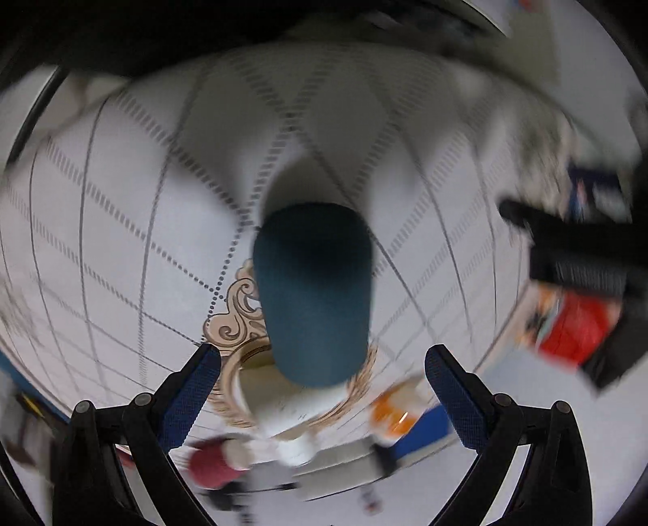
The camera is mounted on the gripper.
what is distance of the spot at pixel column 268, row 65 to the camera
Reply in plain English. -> The depth of the spot at pixel column 268, row 65 is 11.4 centimeters.
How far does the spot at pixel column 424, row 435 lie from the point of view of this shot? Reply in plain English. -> From where the picture was taken, the spot at pixel column 424, row 435 is about 89.1 centimeters away.
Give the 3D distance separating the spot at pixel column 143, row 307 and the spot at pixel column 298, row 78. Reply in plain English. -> The spot at pixel column 143, row 307 and the spot at pixel column 298, row 78 sit about 22.7 centimeters from each other.
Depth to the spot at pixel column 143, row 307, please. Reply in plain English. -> The z-distance from the camera to the spot at pixel column 143, row 307 is 18.8 centimeters.
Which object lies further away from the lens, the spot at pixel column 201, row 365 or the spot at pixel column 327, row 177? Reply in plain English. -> Comparing how far the spot at pixel column 201, row 365 and the spot at pixel column 327, row 177 are from the camera, the farther is the spot at pixel column 327, row 177.
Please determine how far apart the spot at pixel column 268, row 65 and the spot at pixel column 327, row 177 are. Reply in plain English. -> As the crow flies, the spot at pixel column 268, row 65 to the spot at pixel column 327, row 177 is 9.4 centimeters.
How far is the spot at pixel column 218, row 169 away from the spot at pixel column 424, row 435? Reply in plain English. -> The distance of the spot at pixel column 218, row 169 from the spot at pixel column 424, row 435 is about 121.7 centimeters.
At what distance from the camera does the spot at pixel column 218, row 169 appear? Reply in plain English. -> The spot at pixel column 218, row 169 appears at a camera distance of 14.8 centimeters.
